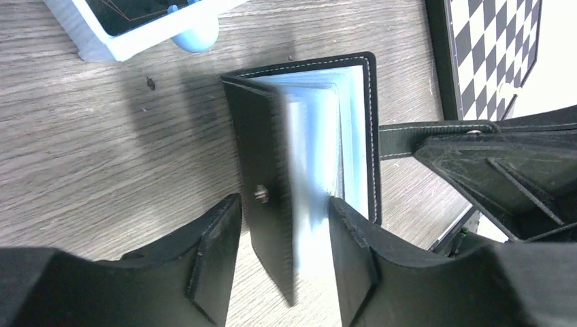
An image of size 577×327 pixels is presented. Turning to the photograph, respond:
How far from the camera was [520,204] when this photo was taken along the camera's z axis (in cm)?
16.0

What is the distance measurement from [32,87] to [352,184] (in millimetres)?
149

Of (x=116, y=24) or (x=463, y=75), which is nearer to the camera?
(x=116, y=24)

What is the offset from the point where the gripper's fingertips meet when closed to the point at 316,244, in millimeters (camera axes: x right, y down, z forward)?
(17, 20, -9)

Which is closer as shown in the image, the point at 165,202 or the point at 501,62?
the point at 165,202

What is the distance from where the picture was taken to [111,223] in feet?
0.463

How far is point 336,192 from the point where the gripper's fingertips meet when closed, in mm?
28

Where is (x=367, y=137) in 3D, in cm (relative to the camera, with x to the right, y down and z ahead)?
(4.3, -1.4, 16.0)

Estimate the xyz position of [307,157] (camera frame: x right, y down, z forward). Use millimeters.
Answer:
(8, -3, 126)

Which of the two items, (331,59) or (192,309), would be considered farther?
(331,59)

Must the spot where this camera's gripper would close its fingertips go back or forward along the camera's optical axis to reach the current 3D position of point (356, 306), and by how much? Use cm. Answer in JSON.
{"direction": "back", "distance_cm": 6.4}

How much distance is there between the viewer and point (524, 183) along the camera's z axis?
150 mm

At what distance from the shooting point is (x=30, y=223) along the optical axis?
4.74 inches

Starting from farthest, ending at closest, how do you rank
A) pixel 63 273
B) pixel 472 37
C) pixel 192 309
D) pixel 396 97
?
pixel 472 37
pixel 396 97
pixel 192 309
pixel 63 273

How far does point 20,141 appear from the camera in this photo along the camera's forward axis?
0.369 feet

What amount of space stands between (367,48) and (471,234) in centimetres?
40.5

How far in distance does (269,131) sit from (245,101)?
0.084ft

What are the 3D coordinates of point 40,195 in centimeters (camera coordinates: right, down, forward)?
(-10.3, 1.3, 12.0)

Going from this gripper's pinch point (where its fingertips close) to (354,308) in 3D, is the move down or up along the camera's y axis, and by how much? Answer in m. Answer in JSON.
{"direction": "down", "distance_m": 0.025}

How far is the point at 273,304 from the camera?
23.3 centimetres

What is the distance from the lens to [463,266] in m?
0.040

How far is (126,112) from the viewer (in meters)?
0.135

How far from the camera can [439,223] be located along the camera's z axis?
0.444 meters

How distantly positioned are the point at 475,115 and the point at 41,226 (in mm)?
444

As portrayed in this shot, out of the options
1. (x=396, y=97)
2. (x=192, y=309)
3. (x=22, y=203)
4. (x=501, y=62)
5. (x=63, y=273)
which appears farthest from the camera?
(x=501, y=62)

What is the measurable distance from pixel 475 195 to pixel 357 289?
0.389 ft

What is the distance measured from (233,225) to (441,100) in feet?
1.055
